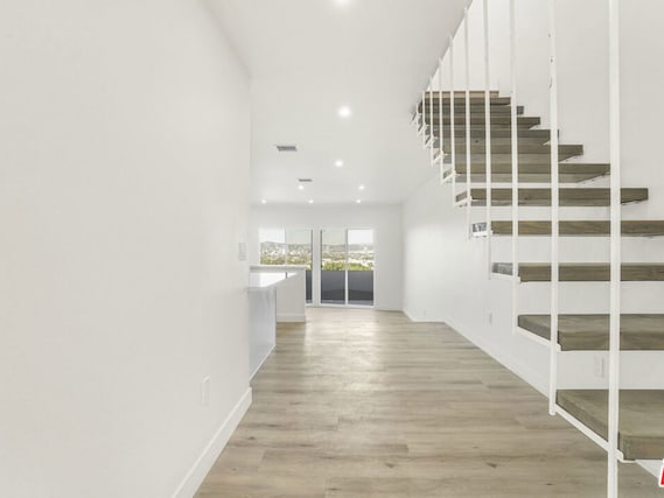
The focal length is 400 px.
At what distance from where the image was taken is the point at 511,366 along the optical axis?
3821 mm

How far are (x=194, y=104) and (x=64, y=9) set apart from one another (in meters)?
0.89

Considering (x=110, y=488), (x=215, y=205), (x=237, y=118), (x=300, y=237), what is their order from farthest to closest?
(x=300, y=237) → (x=237, y=118) → (x=215, y=205) → (x=110, y=488)

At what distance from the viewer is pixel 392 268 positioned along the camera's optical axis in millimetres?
10774

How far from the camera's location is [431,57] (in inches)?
110

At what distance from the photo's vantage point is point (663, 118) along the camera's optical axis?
6.60 feet

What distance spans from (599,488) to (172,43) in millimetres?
2898

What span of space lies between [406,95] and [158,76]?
7.61 feet

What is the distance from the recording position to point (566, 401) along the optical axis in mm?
1423

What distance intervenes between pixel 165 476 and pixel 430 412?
6.07 ft

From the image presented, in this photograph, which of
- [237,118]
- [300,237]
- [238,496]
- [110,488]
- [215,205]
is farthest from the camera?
[300,237]

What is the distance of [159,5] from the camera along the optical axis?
165cm

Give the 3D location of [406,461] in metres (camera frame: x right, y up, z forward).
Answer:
(0.42, -1.18, 2.21)

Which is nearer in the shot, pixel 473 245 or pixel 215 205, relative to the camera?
pixel 215 205

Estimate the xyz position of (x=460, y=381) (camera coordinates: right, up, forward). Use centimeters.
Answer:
(114, -117, 350)

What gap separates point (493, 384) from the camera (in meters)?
3.44

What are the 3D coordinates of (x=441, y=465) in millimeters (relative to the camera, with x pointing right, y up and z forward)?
(596, -1178, 2156)

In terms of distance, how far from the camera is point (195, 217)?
201cm

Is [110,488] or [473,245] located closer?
[110,488]

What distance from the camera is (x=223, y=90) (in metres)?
2.43

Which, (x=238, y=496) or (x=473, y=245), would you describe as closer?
(x=238, y=496)

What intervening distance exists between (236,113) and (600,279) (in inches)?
90.3

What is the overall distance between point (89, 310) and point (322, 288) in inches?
391
